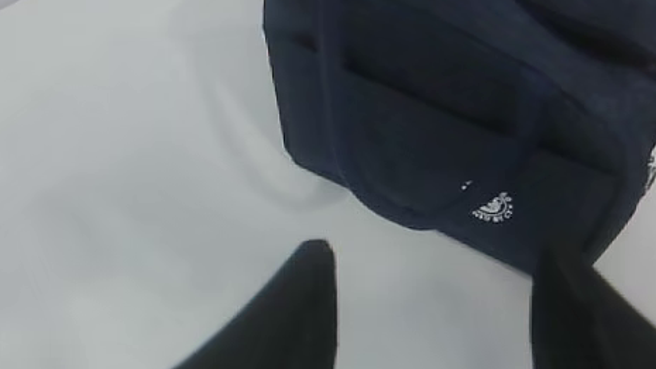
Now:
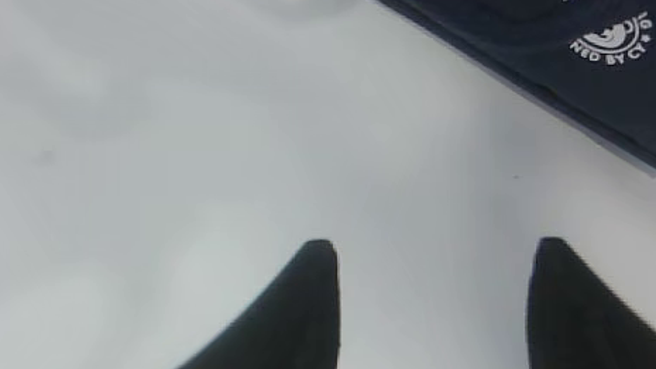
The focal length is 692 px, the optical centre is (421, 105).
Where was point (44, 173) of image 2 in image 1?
[149, 338]
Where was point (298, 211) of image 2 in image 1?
hidden
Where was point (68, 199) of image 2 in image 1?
[166, 353]
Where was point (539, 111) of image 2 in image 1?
[469, 253]
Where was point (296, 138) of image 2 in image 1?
hidden
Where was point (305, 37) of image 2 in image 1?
[310, 223]
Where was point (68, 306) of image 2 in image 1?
out of view
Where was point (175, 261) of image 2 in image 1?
out of view
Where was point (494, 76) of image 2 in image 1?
[437, 233]
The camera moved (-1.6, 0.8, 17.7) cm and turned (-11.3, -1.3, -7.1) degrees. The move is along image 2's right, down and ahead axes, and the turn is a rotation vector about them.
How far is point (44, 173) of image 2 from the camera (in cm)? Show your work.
In image 1: (149, 338)
Lens distortion: small
With the camera's turn undone = (149, 338) rotated by (11.3, 1.3, 7.1) degrees = (160, 161)
Parallax in x = 160 - 44 = 116 px
Pixels from centre = 160 - 421 = -261 px
Depth = (focal length * move right - pixels from centre * move ahead) / parallax = (692 * (-1.6) - (-261) * 17.7) / 116 = (-1107.2 - (-4619.7)) / 116 = 3512.5 / 116 = 30.3 cm
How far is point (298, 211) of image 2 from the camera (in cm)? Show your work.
In image 1: hidden, so can't triangulate
Estimated depth: about 29.7 cm
